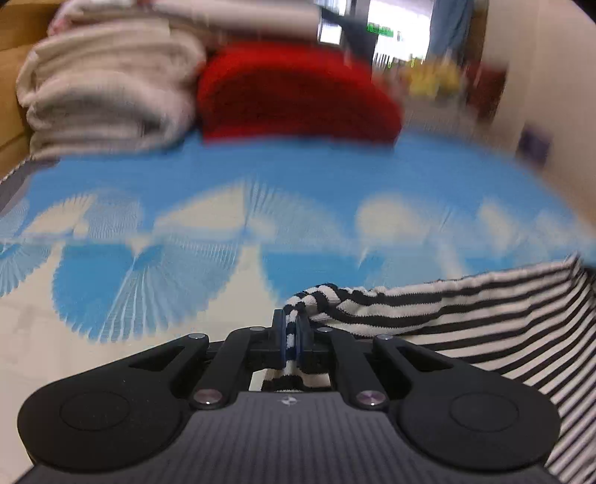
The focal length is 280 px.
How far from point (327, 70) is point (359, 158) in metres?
0.225

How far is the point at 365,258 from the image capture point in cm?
31.9

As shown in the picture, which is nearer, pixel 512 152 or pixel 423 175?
pixel 423 175

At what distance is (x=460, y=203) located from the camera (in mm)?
487

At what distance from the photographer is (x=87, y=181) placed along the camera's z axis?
1.394ft

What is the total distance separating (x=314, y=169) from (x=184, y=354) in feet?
1.604

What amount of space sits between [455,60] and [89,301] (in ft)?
7.253

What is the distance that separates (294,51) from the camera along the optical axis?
0.540m

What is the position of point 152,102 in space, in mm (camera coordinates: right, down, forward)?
(-305, -320, 491)

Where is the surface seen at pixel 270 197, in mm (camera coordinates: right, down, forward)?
(-32, -78, 413)

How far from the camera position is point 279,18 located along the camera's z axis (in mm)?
532

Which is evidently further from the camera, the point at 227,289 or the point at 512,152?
the point at 512,152

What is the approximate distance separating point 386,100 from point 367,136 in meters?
0.117

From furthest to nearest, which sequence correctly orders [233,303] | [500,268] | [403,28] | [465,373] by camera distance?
[403,28] → [500,268] → [233,303] → [465,373]

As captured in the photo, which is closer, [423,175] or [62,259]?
[62,259]

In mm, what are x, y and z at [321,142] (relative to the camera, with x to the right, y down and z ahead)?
(77, -272, 673)

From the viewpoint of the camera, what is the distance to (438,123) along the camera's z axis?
3.846ft

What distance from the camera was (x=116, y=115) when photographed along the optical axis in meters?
0.509

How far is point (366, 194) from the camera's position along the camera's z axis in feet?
1.504

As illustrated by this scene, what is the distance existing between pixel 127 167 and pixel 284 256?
408mm

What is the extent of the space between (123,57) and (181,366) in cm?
73.8

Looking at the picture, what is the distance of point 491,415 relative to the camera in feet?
0.142

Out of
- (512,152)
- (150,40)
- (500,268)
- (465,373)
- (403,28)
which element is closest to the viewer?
(465,373)
